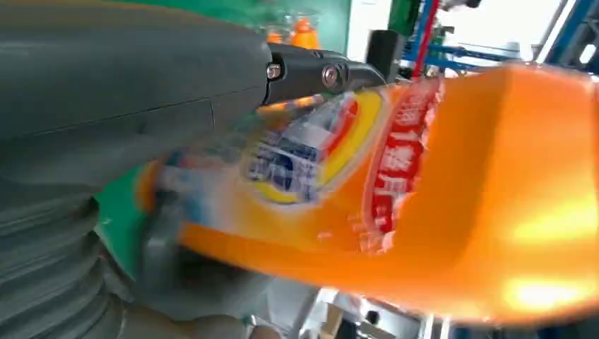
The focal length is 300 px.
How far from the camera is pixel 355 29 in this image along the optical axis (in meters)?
0.843

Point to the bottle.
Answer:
[438,191]
